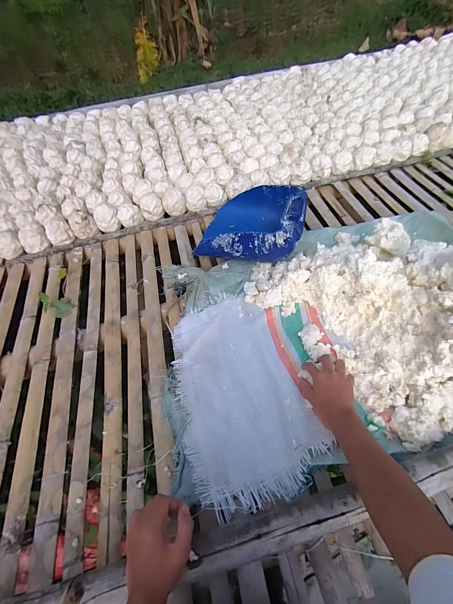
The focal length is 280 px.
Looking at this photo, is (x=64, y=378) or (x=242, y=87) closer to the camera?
(x=64, y=378)

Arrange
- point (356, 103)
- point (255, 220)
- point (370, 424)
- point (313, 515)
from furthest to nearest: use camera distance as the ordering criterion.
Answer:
1. point (356, 103)
2. point (255, 220)
3. point (370, 424)
4. point (313, 515)

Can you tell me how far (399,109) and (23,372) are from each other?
1713mm

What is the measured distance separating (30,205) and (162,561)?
3.810 ft

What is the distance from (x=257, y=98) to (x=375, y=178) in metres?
0.743

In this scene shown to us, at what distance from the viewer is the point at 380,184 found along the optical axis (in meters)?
1.079

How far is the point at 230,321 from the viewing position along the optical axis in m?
0.752

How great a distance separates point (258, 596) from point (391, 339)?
0.542 meters

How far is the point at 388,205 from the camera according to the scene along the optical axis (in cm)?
99.5

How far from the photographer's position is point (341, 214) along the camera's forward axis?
100.3 cm

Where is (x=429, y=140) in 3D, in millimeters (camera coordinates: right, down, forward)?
(803, -639, 1102)

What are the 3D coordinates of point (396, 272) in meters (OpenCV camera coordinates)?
(0.402, -0.070, 0.657)

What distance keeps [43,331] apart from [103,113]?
3.957 ft

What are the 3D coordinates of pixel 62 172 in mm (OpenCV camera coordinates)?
(-666, -526, 1134)

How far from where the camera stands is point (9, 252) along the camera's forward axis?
3.104ft

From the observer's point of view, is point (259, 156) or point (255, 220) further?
point (259, 156)

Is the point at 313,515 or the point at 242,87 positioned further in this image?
the point at 242,87

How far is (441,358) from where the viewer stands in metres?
0.554

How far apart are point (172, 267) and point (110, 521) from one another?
0.645 metres

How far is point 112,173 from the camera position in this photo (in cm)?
109.2

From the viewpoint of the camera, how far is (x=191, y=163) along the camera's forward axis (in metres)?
1.126

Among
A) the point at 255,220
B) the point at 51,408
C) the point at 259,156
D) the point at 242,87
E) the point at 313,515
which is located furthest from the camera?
the point at 242,87

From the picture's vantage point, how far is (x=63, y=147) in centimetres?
124.6
